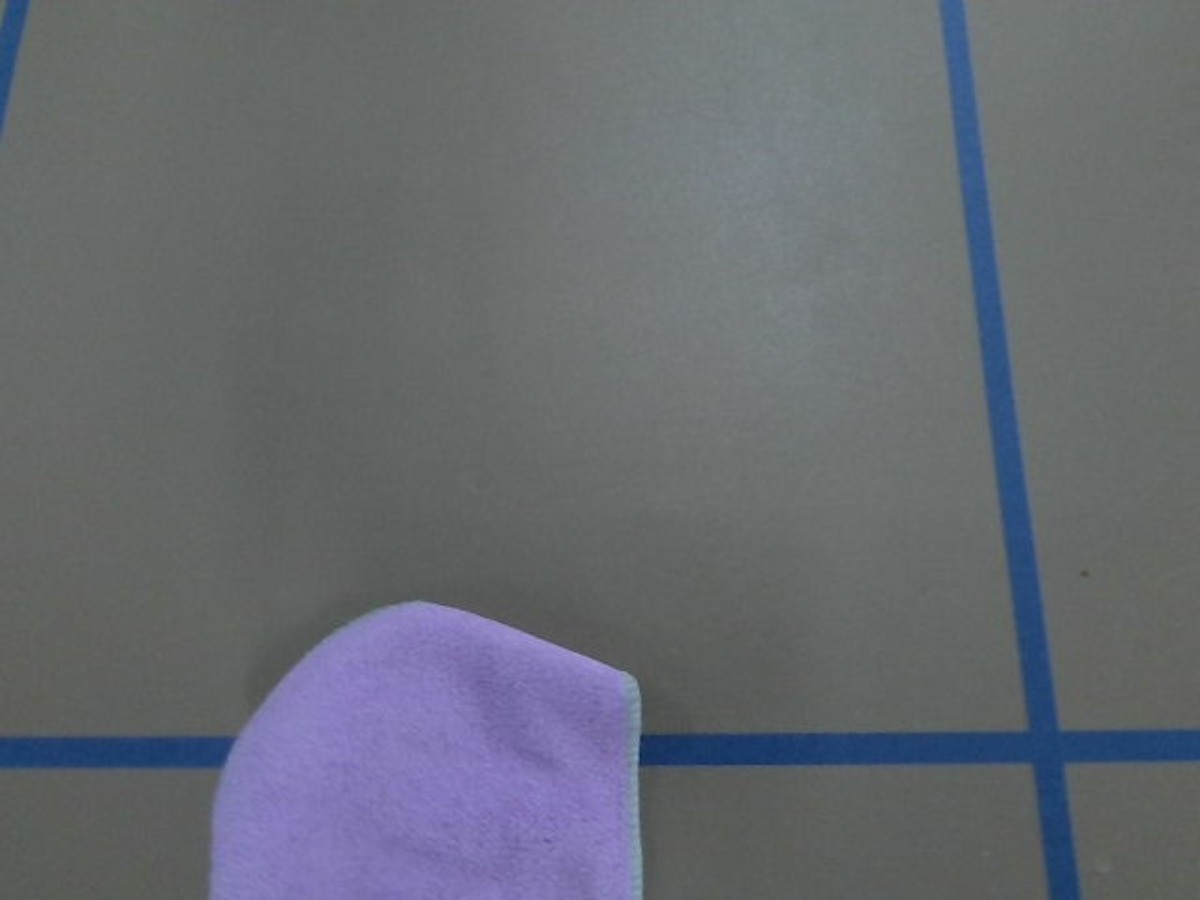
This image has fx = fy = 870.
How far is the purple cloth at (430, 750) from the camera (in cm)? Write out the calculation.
True span ≈ 12.3 cm
Opposite edges: (233, 750), (636, 750)
Apparent span = 636 − 233 = 403 px
Distance from the camera = focal length × true span ÷ apparent span = 870 × 12.3 ÷ 403 = 26.6 cm
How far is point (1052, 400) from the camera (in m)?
0.315
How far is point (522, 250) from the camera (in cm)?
33.5
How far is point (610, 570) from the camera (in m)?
0.303
